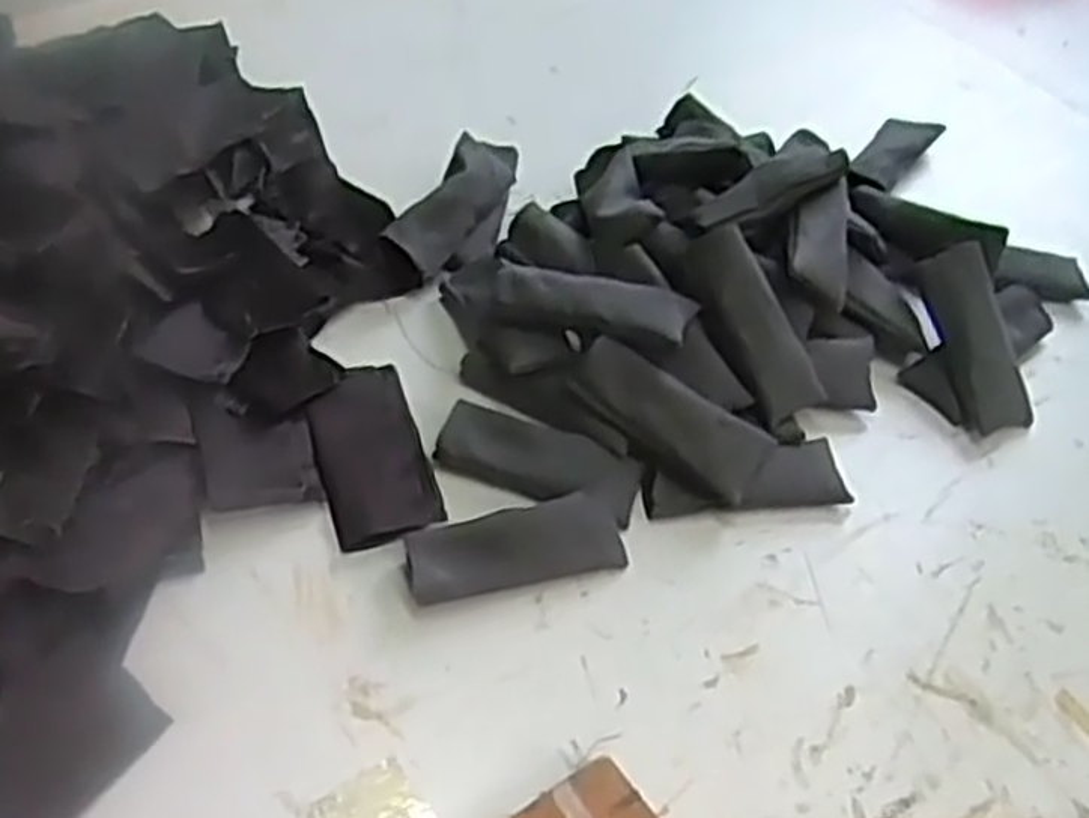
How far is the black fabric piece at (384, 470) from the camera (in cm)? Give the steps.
Edge pixels: (344, 371), (399, 536)
True size: about 8.9 cm
Size in the image = sqrt((399 - 344)^2 + (536 - 371)^2) = 174 px
Focal length: about 1100 px
Distance = focal length * true size / size in the image = 1100 * 8.9 / 174 = 56.3 cm
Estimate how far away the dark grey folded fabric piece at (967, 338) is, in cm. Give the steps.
Edge pixels: (944, 250), (1004, 428)
True size: about 10.5 cm
Size in the image = sqrt((1004 - 944)^2 + (428 - 250)^2) = 188 px
Distance = focal length * true size / size in the image = 1100 * 10.5 / 188 = 61.4 cm
